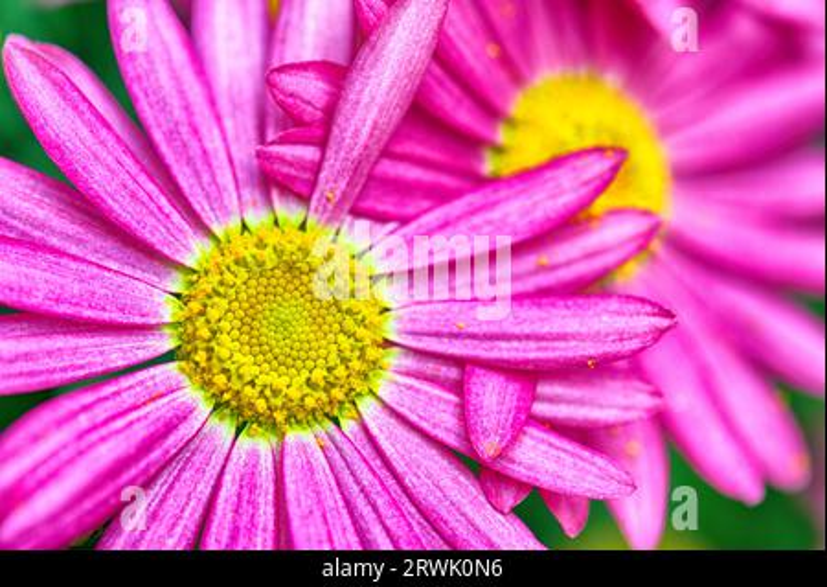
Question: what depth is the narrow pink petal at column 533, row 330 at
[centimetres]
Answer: around 12 cm

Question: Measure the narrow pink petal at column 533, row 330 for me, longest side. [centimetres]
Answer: around 2 cm

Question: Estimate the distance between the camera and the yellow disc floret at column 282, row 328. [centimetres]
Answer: around 12 cm

